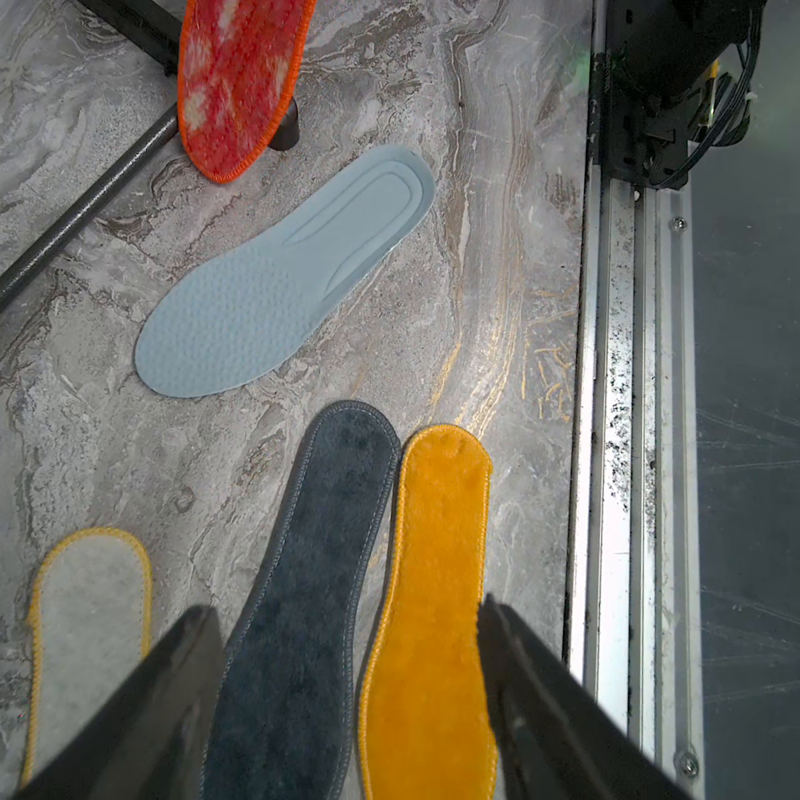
Q1. Should the gripper move to the right or to the left in order to pull away from the orange insole located at (431, 588)?
A1. left

Q2. To line up sideways with the dark navy insole located at (311, 588), should the gripper move to the left or to the right?
A2. left

